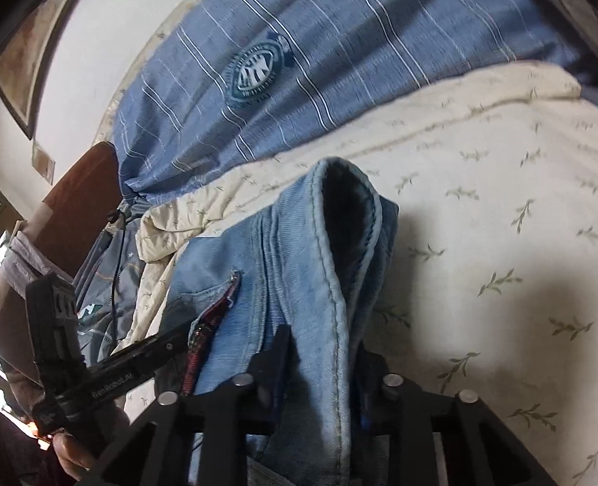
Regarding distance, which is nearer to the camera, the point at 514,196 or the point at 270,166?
the point at 514,196

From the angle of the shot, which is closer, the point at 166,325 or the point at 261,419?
the point at 261,419

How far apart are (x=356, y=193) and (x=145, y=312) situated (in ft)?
1.472

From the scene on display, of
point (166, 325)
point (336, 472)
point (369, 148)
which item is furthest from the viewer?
point (369, 148)

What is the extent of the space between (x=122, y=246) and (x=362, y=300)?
0.639 meters

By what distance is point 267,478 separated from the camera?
6.9cm

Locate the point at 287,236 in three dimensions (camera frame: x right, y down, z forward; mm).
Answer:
(-6, -3, 129)

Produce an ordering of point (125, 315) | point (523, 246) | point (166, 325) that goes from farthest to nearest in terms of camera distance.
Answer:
point (125, 315) > point (166, 325) > point (523, 246)

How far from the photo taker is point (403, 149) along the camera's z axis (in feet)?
0.758

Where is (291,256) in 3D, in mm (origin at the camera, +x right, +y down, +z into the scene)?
(-3, 7, 123)

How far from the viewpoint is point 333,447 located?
6.9 cm

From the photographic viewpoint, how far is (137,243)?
18.28 inches

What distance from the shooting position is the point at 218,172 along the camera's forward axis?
0.491 metres

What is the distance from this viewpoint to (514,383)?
0.238 ft

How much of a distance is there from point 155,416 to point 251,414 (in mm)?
31

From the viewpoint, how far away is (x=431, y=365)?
10.8 cm

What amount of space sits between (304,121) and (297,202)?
309mm

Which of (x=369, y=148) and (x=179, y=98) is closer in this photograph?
(x=369, y=148)

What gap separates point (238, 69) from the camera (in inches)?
15.19

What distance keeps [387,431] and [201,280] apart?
171mm

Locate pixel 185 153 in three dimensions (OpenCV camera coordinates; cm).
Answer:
(-23.4, -18.6, 46.1)

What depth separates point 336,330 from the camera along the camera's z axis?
3.58 inches

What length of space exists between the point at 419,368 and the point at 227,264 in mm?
138
